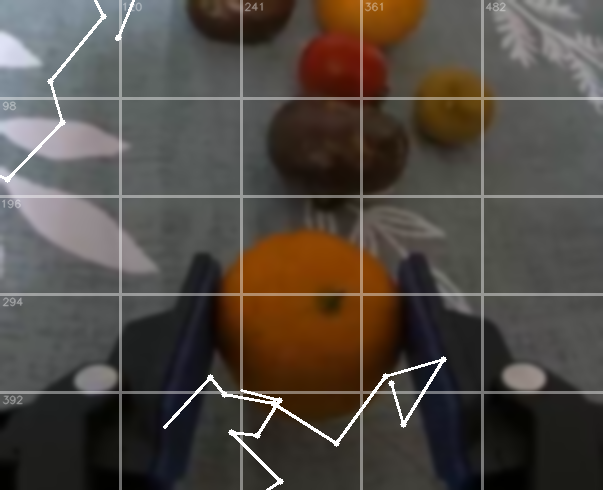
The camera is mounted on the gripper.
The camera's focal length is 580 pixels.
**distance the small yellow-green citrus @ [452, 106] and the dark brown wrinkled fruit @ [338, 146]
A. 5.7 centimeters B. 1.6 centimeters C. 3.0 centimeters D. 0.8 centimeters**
A. 5.7 centimeters

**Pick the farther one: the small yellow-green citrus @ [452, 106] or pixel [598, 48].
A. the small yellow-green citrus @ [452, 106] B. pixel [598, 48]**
B. pixel [598, 48]

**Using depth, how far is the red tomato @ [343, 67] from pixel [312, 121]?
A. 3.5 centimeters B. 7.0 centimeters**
A. 3.5 centimeters

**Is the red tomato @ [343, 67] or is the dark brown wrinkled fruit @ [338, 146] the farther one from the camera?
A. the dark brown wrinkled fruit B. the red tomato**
B. the red tomato

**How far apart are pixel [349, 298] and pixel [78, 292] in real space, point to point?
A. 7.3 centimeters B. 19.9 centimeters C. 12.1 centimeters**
A. 7.3 centimeters

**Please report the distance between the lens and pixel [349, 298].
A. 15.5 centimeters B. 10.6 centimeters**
B. 10.6 centimeters

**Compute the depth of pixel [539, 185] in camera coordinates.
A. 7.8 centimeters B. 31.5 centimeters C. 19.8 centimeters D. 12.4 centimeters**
C. 19.8 centimeters

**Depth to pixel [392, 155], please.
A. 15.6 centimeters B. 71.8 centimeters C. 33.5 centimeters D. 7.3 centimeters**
A. 15.6 centimeters

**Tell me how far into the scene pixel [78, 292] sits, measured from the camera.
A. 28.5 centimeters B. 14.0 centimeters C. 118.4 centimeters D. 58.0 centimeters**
B. 14.0 centimeters

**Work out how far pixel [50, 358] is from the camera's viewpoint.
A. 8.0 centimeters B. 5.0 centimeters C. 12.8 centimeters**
C. 12.8 centimeters

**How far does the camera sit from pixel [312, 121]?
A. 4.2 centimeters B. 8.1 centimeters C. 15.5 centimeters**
C. 15.5 centimeters

